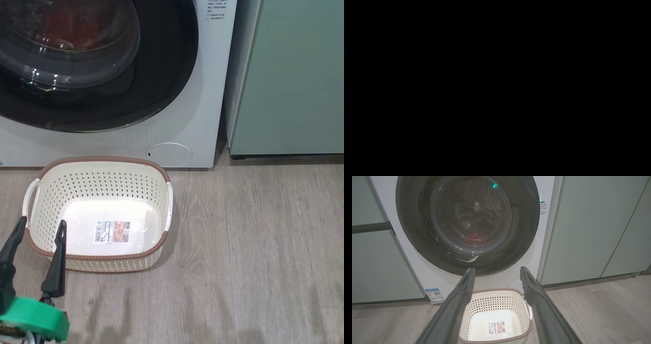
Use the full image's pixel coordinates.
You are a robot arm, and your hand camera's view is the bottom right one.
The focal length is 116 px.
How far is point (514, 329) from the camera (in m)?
0.532
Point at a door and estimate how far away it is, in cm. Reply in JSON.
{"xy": [410, 234], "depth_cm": 39.7}
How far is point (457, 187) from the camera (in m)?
0.381
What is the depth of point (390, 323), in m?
0.597
